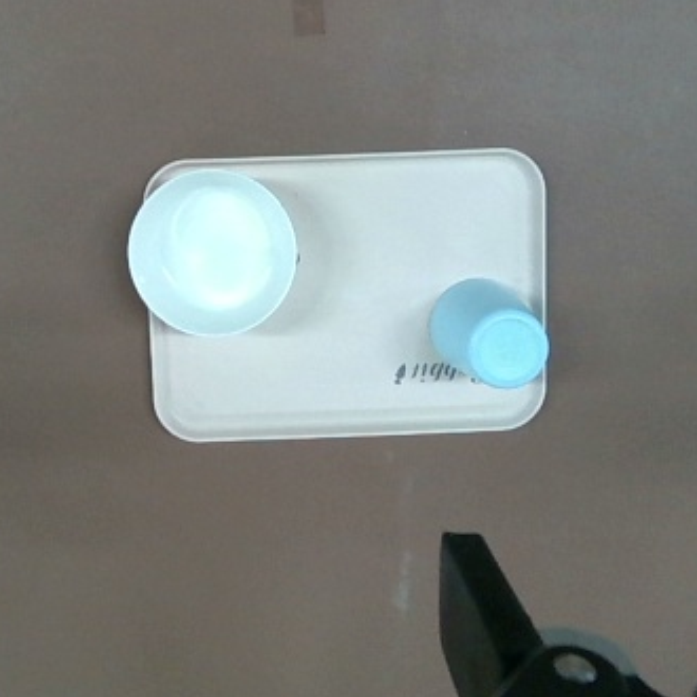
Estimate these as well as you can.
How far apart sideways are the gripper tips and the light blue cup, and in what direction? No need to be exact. Right: 0.17 m
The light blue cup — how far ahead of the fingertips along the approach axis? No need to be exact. 0.39 m
